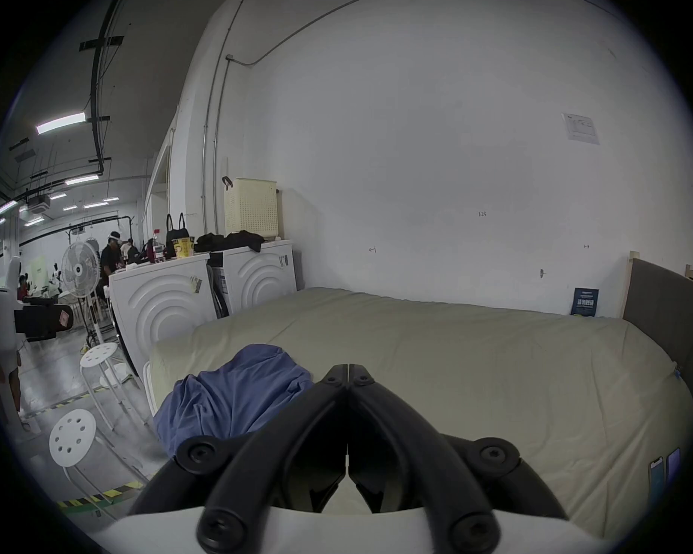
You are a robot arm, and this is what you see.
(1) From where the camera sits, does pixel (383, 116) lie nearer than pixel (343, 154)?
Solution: yes
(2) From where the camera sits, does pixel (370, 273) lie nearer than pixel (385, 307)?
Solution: no
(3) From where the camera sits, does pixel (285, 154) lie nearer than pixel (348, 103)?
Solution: no
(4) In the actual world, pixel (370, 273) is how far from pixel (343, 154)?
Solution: 80.6 cm
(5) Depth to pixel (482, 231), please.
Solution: 91.6 cm
